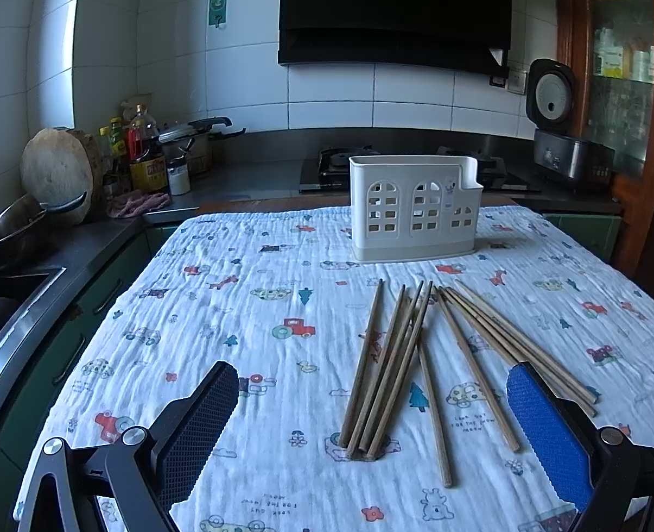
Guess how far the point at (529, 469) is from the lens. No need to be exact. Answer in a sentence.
Seen from the camera, the point at (529, 469) lies at a depth of 7 inches.
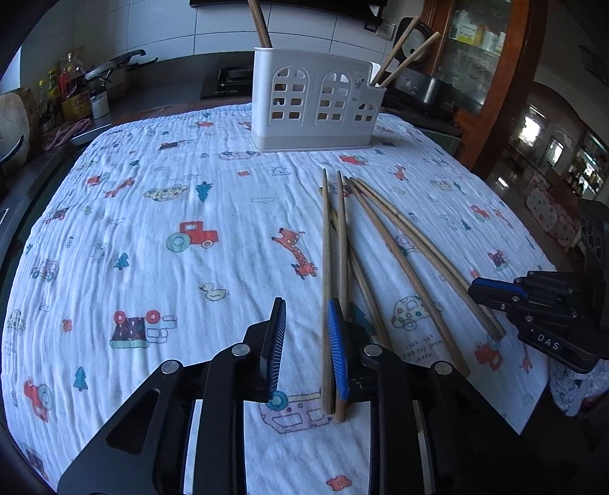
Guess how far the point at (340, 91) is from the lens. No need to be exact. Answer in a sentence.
Seen from the camera, the point at (340, 91) lies at a depth of 10 inches.
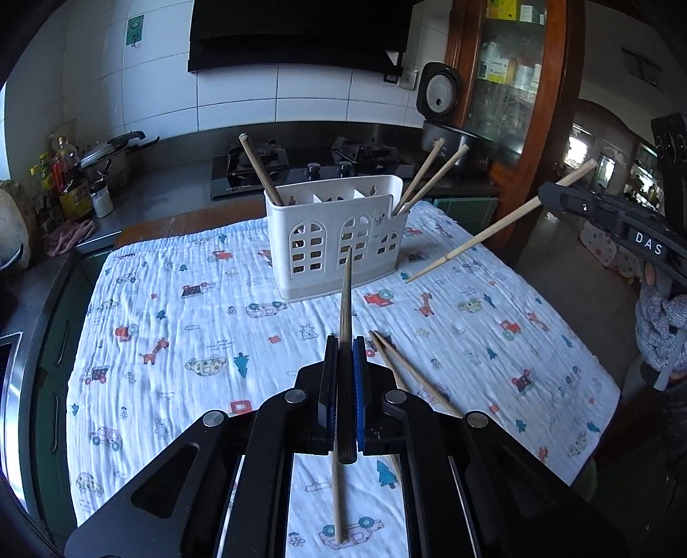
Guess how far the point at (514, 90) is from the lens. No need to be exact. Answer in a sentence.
Seen from the camera, the point at (514, 90) lies at a depth of 31 inches.
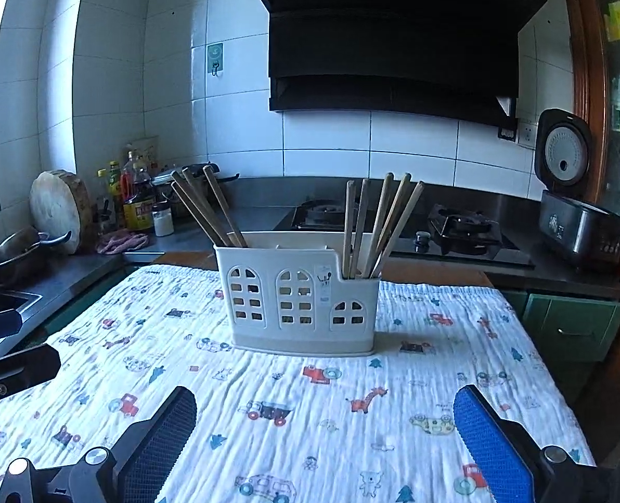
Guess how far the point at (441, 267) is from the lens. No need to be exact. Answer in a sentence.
Seen from the camera, the point at (441, 267) lies at a depth of 26 inches.
